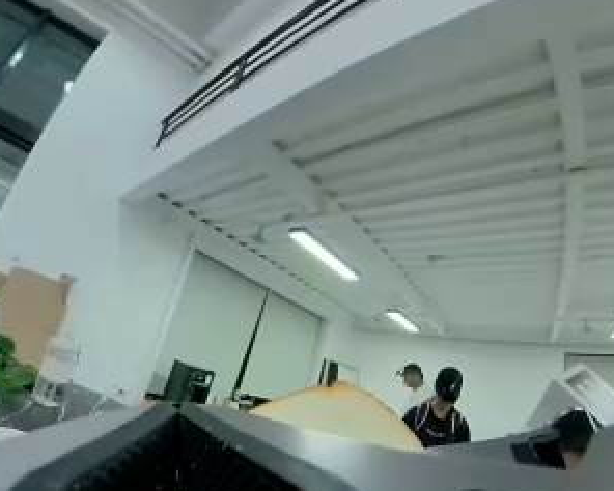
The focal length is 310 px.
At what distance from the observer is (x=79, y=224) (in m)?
2.77

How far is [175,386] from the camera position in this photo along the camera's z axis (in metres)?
3.37

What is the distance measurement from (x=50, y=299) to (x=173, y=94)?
323.2cm

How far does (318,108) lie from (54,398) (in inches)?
73.48

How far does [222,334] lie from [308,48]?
391.4cm

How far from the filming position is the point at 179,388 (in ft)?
10.94

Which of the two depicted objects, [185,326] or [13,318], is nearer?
[13,318]

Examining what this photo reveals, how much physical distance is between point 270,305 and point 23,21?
18.957 ft

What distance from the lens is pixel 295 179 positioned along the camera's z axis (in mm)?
2670

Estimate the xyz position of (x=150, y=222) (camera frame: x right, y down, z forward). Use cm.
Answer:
(-187.8, -29.7, 350.1)

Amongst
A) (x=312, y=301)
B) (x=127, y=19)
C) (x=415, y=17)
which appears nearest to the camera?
(x=415, y=17)

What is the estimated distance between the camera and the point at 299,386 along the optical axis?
5.88m

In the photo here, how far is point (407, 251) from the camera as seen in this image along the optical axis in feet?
12.72

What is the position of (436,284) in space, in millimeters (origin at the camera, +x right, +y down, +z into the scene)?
(1802, 523, 4567)

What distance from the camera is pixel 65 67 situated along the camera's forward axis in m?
2.91

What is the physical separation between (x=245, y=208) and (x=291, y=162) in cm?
118.5

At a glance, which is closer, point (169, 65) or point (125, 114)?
point (125, 114)

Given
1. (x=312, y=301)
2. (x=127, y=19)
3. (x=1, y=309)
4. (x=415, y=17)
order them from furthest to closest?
(x=312, y=301) > (x=127, y=19) > (x=1, y=309) > (x=415, y=17)

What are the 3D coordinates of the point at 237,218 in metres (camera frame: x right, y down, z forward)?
(-0.853, -0.346, 3.924)

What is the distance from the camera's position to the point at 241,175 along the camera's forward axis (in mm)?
3013

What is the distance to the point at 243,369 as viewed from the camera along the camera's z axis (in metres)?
4.82

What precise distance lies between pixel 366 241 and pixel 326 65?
2249 millimetres

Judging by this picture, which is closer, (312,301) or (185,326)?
(185,326)
